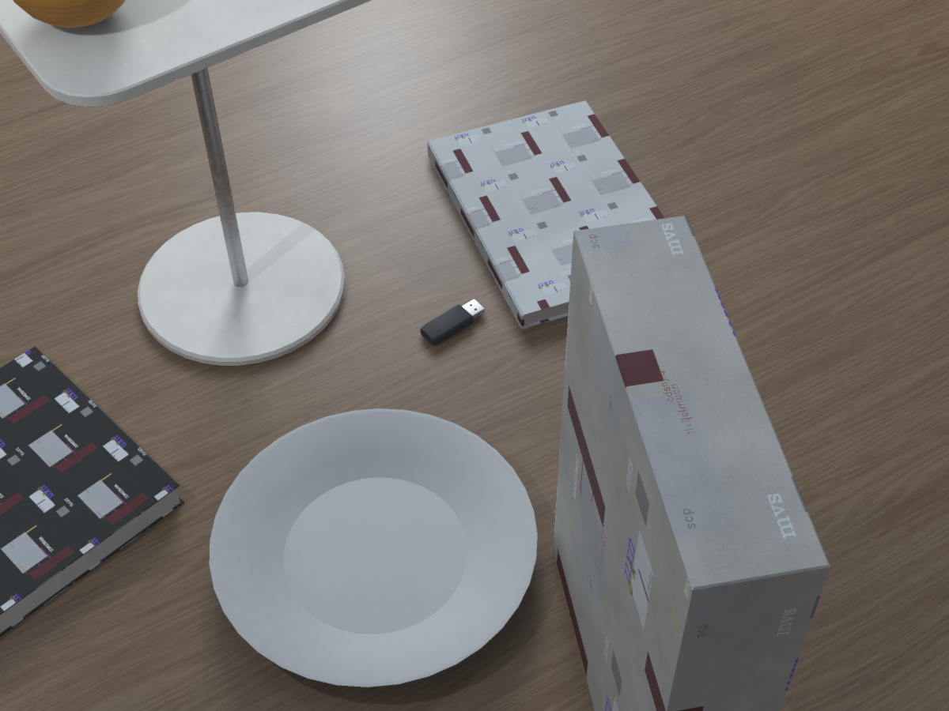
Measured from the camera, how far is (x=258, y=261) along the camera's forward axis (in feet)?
3.32

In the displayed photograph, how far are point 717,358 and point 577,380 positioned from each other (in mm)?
111

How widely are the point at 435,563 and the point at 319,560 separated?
0.233ft

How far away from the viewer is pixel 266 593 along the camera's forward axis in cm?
82.9

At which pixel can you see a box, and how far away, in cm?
[674, 489], 55.1 cm

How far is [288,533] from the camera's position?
86.4cm

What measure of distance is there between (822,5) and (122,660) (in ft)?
2.68

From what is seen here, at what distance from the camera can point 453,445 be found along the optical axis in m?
0.89

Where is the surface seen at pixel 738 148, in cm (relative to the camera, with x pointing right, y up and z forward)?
(20.9, 16.4, 109.9)

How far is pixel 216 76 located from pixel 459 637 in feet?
1.89

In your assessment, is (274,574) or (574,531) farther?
(274,574)

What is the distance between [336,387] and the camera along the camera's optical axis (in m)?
0.94

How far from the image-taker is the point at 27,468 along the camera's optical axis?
879mm

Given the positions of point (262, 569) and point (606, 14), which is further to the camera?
point (606, 14)

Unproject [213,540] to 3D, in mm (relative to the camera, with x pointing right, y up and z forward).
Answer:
(-158, -112, 841)

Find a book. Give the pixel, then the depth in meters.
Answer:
[538, 199], 1.042 meters

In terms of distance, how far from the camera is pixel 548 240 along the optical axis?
1.01m

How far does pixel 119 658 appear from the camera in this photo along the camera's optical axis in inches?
32.03

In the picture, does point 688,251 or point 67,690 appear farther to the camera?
point 67,690
